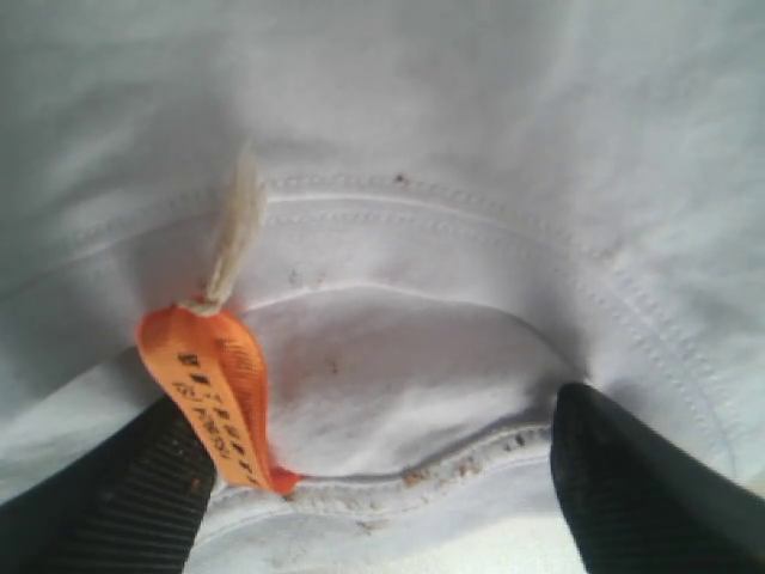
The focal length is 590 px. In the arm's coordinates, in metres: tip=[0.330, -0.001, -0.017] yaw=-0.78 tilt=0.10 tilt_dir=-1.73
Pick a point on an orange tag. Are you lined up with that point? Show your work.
Orange tag: pixel (206, 361)
Spot straight below the gripper: (388, 427)
Gap right in the picture ≈ -0.030 m
Gap up in the picture ≈ 0.028 m
Picture right, in the arm's axes = (cos(yaw), sin(yaw)) = (cos(-0.78), sin(-0.78)) = (0.711, -0.703)
Picture up, in the arm's axes = (-sin(yaw), cos(yaw)) = (0.703, 0.711)
Move = gap right × picture right + gap up × picture up = -0.030 × (0.711, -0.703) + 0.028 × (0.703, 0.711) = (-0.002, 0.041) m
Goal = tip + move = (0.330, -0.001) + (-0.002, 0.041) = (0.328, 0.040) m
Length of the move = √((-0.002)² + 0.041²) = 0.041 m
Lined up (within 0.02 m)? 0.041 ≥ 0.02, so no
